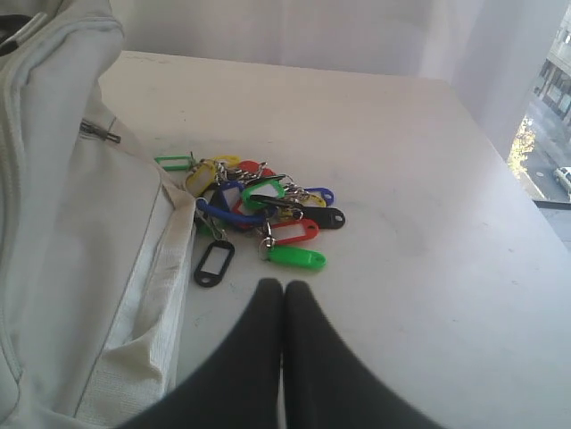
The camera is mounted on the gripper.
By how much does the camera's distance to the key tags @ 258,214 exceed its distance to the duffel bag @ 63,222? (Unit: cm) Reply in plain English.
The camera's distance to the key tags @ 258,214 is greater than its distance to the duffel bag @ 63,222 by 10.6 centimeters.
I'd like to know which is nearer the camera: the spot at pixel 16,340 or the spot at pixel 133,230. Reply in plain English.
Depth-wise, of the spot at pixel 16,340 and the spot at pixel 133,230, the nearer is the spot at pixel 16,340.
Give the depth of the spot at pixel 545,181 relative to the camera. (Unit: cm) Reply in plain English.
The spot at pixel 545,181 is at a depth of 183.8 centimeters.
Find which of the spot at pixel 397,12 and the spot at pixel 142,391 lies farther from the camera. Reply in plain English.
Between the spot at pixel 397,12 and the spot at pixel 142,391, the greater distance from the camera belongs to the spot at pixel 397,12.
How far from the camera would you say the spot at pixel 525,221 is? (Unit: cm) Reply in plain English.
The spot at pixel 525,221 has a depth from the camera of 42.2 centimeters.
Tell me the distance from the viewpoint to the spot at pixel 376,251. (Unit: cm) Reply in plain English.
In this image, the depth of the spot at pixel 376,251 is roughly 37.1 centimeters.
